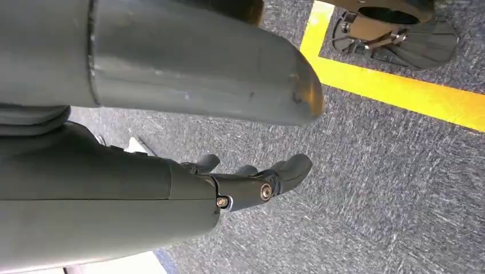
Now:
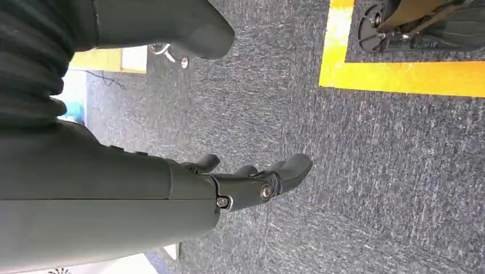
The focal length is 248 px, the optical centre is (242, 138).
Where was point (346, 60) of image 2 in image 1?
[320, 55]
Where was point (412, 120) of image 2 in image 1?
[361, 120]
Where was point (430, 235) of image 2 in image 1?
[353, 214]
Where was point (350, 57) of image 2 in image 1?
[323, 53]
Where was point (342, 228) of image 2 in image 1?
[290, 199]
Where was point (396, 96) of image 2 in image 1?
[353, 96]
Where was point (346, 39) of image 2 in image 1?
[323, 34]
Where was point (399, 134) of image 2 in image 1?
[348, 130]
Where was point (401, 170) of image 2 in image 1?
[343, 160]
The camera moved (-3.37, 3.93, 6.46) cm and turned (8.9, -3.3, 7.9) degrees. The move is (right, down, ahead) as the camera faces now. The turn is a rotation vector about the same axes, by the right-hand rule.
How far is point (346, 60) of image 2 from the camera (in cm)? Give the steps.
Same point in image 1: (320, 55)
Lens distortion: small
Without the rotation = (320, 55) rotated by (-8.9, 3.3, -7.9) degrees = (323, 84)
Shift in y = 84 - 60 = 24 px
Pixels from centre = 84 - 138 = -54 px
Depth = (focal length × move down - pixels from centre × move ahead) / shift = (248 × 3.93 - (-54) × 6.46) / 24 = (974.64 - (-348.84)) / 24 = 1323.48 / 24 = 55.1 cm
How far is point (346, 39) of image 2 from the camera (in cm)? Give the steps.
Same point in image 1: (323, 34)
Lens distortion: small
Without the rotation = (323, 34) rotated by (-8.9, 3.3, -7.9) degrees = (322, 65)
Shift in y = 65 - 39 = 26 px
Pixels from centre = 65 - 138 = -73 px
Depth = (focal length × move down - pixels from centre × move ahead) / shift = (248 × 3.93 - (-73) × 6.46) / 26 = (974.64 - (-471.58)) / 26 = 1446.22 / 26 = 55.6 cm
